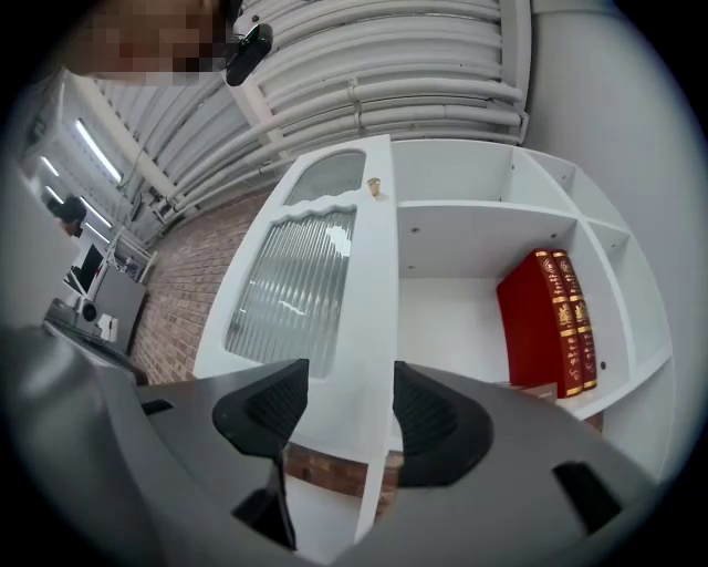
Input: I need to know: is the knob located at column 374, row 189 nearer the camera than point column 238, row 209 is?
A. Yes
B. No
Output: A. Yes
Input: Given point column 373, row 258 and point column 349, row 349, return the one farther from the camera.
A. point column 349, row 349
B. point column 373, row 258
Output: B. point column 373, row 258
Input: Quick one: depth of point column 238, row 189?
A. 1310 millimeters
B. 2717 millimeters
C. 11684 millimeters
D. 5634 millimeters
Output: A. 1310 millimeters
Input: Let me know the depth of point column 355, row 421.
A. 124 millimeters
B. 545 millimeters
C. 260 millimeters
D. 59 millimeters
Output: A. 124 millimeters
